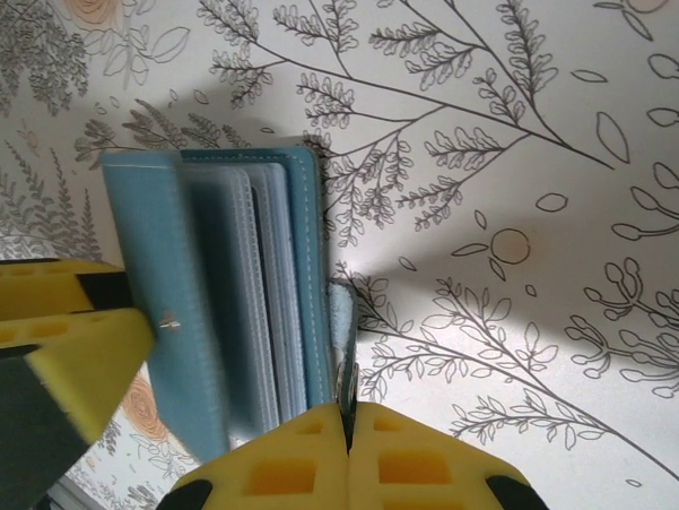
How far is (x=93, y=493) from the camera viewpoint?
0.297 metres

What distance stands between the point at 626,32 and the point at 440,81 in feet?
0.122

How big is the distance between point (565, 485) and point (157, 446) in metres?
0.195

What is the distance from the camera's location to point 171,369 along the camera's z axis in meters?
0.145

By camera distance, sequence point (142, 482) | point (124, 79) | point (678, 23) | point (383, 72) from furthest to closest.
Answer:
1. point (142, 482)
2. point (124, 79)
3. point (383, 72)
4. point (678, 23)

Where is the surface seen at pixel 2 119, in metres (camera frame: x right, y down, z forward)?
(-0.167, -0.067, 0.218)

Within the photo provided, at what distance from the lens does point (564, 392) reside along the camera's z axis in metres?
0.108

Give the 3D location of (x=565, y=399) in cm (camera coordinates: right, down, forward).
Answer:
(5.6, 3.6, 10.8)

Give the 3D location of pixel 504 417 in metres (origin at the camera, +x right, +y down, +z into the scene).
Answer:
(0.045, 0.044, 0.118)

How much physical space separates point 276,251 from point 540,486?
97 millimetres

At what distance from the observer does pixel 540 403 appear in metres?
0.112

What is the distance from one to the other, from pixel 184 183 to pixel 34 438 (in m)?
0.083

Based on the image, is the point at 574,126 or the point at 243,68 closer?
the point at 574,126

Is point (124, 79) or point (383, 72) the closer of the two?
point (383, 72)

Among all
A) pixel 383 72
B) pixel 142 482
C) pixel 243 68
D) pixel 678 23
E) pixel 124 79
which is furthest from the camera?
pixel 142 482

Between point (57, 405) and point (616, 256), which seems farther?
point (57, 405)

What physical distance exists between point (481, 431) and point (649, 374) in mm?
45

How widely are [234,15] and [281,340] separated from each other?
96 mm

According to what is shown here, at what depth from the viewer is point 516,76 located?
9.4 centimetres

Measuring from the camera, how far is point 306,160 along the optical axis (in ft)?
0.394

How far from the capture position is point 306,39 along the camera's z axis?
11.9cm

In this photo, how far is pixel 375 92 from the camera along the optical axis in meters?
0.112

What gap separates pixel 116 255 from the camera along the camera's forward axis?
0.198 metres
